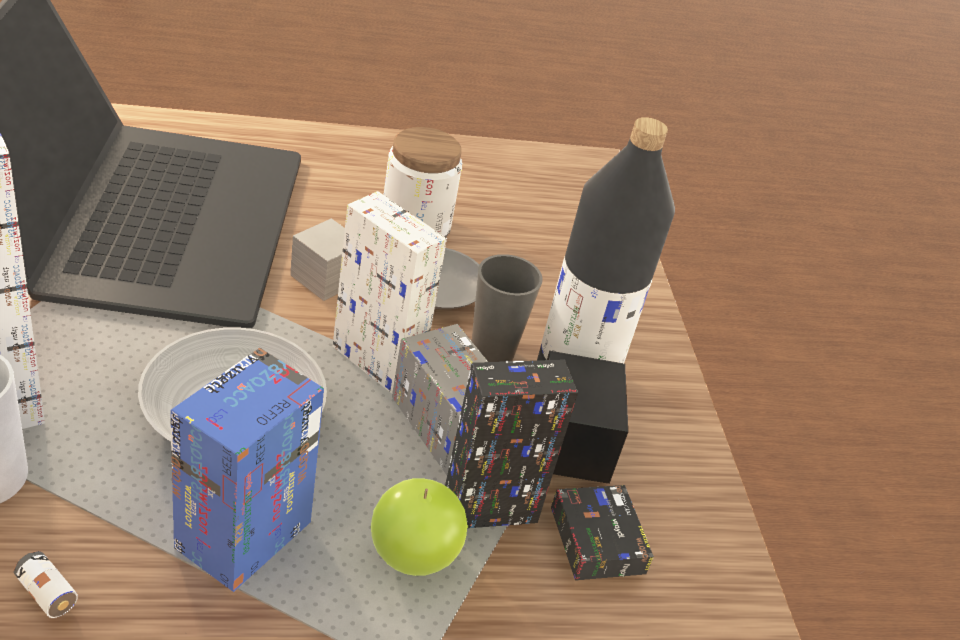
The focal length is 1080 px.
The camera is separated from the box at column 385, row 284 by 102.2 centimeters.
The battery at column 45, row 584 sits 83.5 centimeters from the camera.
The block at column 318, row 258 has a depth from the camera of 115.7 centimeters.
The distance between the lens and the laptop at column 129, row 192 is 125.0 centimeters.
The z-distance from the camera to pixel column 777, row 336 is 266.0 centimeters.
